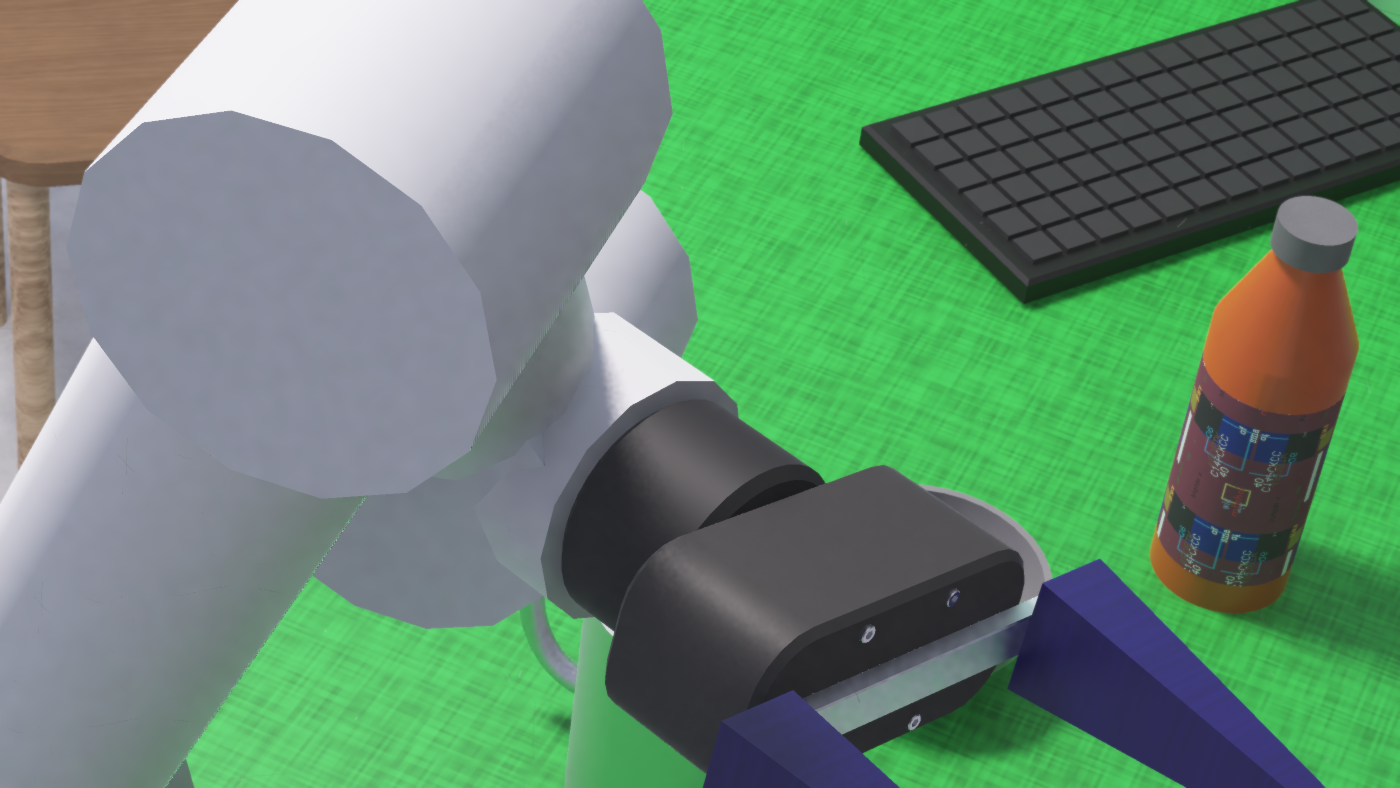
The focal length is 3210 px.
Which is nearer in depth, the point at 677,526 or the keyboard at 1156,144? The point at 677,526
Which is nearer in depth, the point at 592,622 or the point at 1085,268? The point at 592,622
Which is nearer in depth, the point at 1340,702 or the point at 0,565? The point at 0,565
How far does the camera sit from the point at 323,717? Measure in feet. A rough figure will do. Around 4 feet
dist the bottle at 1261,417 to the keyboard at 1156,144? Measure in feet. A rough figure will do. Around 1 foot
